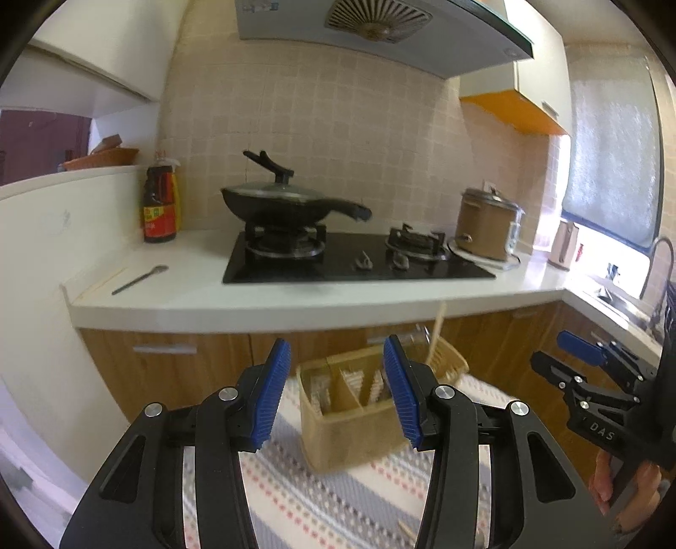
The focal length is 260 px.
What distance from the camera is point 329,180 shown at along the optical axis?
927mm

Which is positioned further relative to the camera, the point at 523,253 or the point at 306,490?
the point at 523,253

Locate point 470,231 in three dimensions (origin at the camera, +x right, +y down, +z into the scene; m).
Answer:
(0.499, -0.185, 0.885)

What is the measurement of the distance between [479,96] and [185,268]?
4.098ft

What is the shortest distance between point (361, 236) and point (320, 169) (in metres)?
0.30

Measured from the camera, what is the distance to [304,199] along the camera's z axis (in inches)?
20.75

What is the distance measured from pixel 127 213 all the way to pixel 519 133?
1.82 m

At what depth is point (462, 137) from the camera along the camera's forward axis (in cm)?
97.8

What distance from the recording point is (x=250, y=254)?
0.62 metres

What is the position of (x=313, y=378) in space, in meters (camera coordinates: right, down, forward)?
(-0.025, 0.101, 0.255)

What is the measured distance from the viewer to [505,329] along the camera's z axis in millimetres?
677

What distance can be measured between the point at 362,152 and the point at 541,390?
121.1cm

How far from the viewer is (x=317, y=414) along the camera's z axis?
201 mm

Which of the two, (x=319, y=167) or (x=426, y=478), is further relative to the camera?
(x=319, y=167)

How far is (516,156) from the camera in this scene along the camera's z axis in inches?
42.79

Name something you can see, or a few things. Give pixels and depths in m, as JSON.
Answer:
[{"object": "spoon", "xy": [139, 278], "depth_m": 0.435}, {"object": "tan slatted utensil holder", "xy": [359, 418], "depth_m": 0.212}, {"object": "lidded wok", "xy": [287, 207], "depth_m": 0.540}, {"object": "striped round table", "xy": [321, 503], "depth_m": 0.221}, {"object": "white counter", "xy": [296, 303], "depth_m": 0.434}, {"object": "sauce bottle", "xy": [159, 207], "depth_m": 0.627}]

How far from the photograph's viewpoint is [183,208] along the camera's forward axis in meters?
0.81

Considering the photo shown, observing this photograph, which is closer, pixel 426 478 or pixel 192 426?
pixel 192 426
